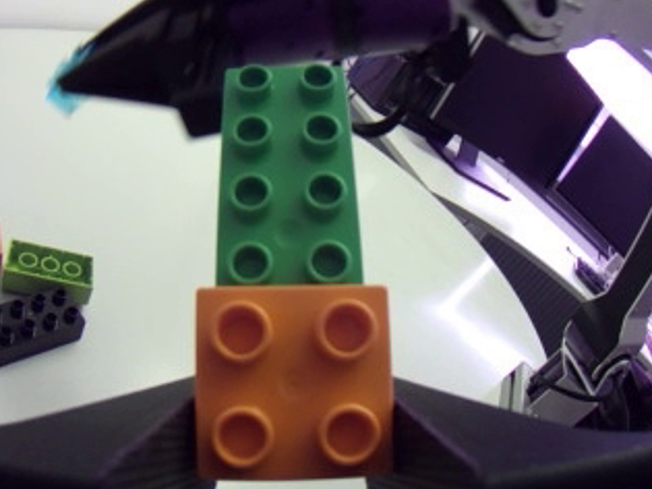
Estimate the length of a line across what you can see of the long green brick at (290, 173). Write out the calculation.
Real size ≈ 2.8 cm
Edges: (220, 175), (353, 173)
Size in the image = √((353 − 220)² + (175 − 173)²) = 133 px
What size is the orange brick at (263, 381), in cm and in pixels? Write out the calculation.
Real size ≈ 3.5 cm
Edges: (195, 381), (390, 381)
Size in the image = 390 − 195 = 195 px
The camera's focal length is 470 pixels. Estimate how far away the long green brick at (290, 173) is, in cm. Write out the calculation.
Distance = focal length × real size / size in the image = 470 × 2.8 / 133 = 9.9 cm
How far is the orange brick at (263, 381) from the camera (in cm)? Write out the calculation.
Distance = focal length × real size / size in the image = 470 × 3.5 / 195 = 8.4 cm
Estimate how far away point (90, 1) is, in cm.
70.7
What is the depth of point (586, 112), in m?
1.356
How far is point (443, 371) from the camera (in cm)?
48.1
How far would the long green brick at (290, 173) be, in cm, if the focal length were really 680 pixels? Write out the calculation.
Distance = focal length × real size / size in the image = 680 × 2.8 / 133 = 14.3 cm
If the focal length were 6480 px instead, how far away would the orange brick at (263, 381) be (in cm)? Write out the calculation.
Distance = focal length × real size / size in the image = 6480 × 3.5 / 195 = 116.3 cm
